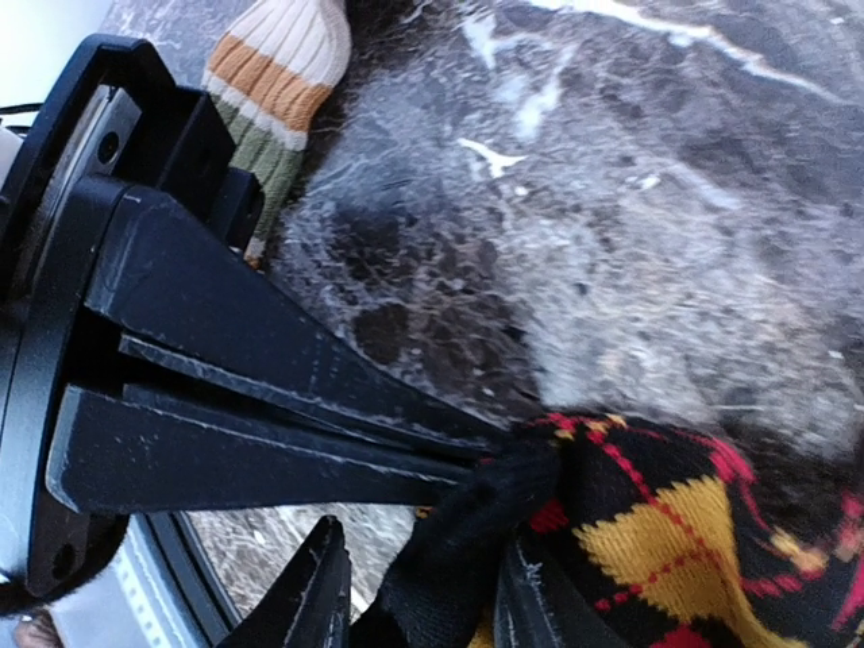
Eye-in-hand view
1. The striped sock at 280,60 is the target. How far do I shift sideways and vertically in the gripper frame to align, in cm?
left: 5.0 cm / up: 11.1 cm
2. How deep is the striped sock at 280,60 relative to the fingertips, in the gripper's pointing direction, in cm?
about 10.3 cm
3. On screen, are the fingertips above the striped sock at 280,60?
no
